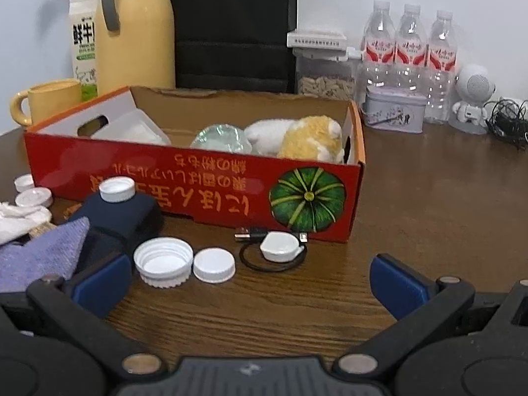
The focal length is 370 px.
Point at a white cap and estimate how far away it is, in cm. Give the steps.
Location: (214, 264)
Edge pixels: (193, 265), (234, 265)
Size in the image = 234 - 193 = 41 px
True size ≈ 2.9 cm
Depth = focal length · true size / size in the image = 370 · 2.9 / 41 = 26.2 cm
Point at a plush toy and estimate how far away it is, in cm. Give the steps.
Location: (315, 136)
Edge pixels: (283, 136), (341, 139)
Size in the image = √((341 - 283)² + (139 - 136)²) = 58 px
True size ≈ 6.1 cm
Depth = focal length · true size / size in the image = 370 · 6.1 / 58 = 38.9 cm
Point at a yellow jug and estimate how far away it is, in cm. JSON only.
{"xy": [133, 36], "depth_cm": 51.7}
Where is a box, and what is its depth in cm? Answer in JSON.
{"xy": [216, 188], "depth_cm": 29.1}
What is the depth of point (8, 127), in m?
0.985
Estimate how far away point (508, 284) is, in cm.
22.8
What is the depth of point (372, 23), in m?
0.639
